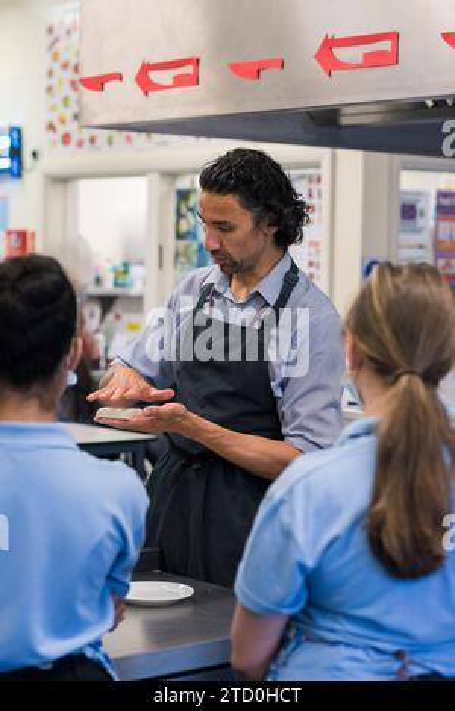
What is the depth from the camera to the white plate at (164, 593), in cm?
226.2
